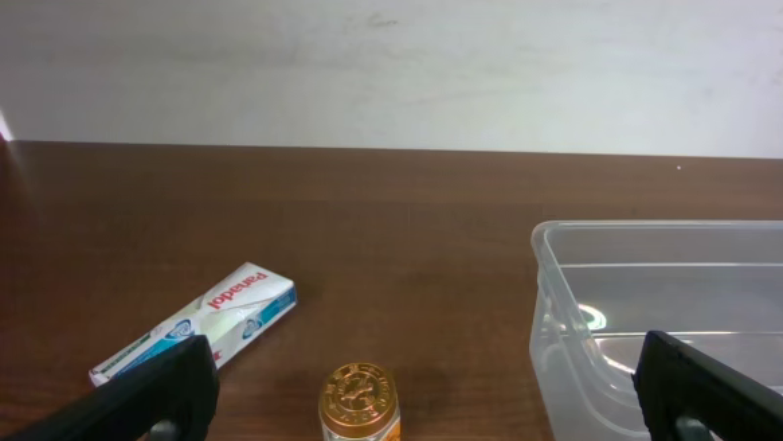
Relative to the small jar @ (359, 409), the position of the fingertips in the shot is higher.
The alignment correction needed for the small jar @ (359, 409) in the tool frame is 36 mm to the left and 116 mm down.
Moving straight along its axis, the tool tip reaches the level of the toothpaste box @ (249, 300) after 179 mm.
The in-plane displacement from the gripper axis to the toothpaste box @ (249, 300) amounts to 132 mm to the left and 129 mm down.
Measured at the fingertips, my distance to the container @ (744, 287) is 318 mm.
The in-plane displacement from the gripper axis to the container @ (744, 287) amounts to 228 mm to the right and 121 mm down.
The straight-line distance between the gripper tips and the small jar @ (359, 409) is 145 mm.
